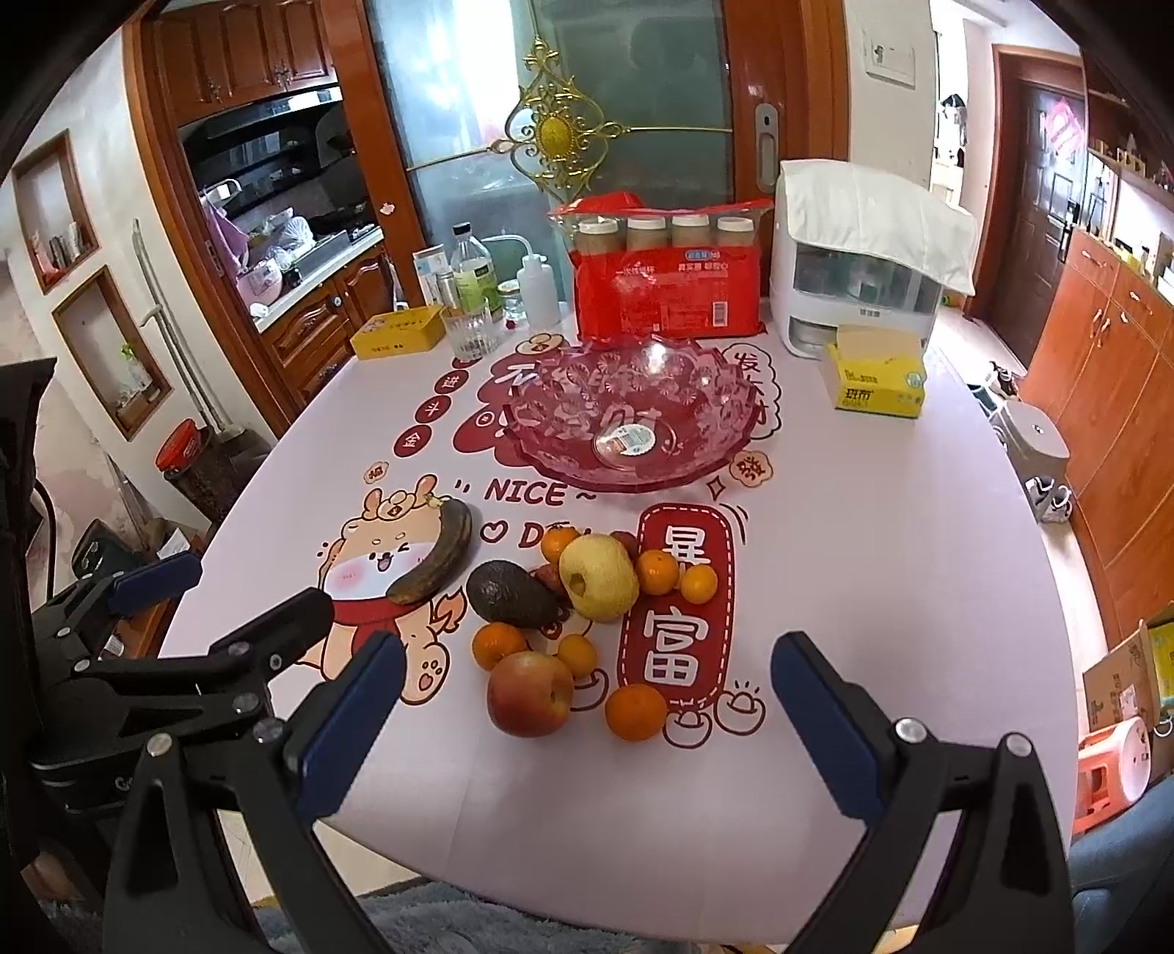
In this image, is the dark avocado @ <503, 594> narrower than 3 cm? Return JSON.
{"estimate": false}
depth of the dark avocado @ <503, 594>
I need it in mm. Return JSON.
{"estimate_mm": 362}
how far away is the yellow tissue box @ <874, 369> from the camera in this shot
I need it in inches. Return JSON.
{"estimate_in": 18.9}
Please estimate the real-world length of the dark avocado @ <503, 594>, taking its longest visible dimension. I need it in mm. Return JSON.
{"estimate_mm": 81}
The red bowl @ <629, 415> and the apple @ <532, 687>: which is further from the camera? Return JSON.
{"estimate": "red bowl"}
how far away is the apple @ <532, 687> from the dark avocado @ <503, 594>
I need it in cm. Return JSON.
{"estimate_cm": 9.0}
